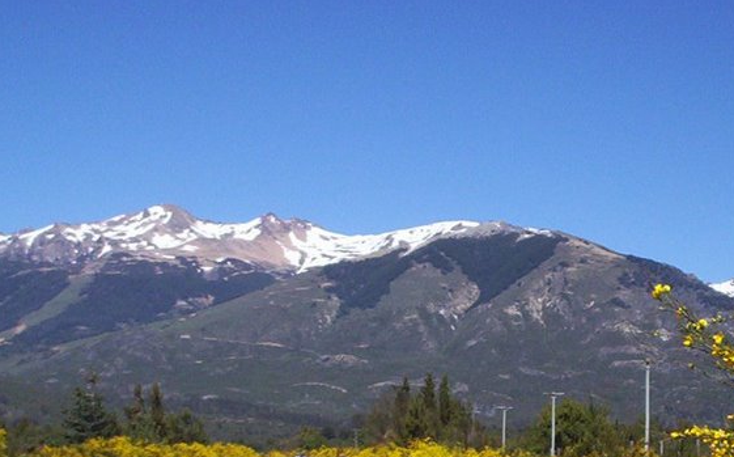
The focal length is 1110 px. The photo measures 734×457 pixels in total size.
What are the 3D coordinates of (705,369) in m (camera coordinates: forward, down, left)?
(5.89, 0.76, -1.83)

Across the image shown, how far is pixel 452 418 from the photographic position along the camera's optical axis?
6748 centimetres

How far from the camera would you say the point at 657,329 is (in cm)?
647

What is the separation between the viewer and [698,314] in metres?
5.59

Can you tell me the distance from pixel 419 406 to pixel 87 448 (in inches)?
935

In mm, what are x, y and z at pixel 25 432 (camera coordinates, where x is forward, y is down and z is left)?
(52314, 9584, 15978)

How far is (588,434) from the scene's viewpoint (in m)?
51.4

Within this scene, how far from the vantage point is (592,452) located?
1174 inches

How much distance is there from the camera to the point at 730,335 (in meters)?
5.99

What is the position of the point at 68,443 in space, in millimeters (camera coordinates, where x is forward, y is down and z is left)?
(63851, 12320, 17070)

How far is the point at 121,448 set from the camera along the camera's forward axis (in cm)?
5360

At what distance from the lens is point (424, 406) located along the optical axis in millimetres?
68446

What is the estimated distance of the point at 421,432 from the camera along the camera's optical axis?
206ft
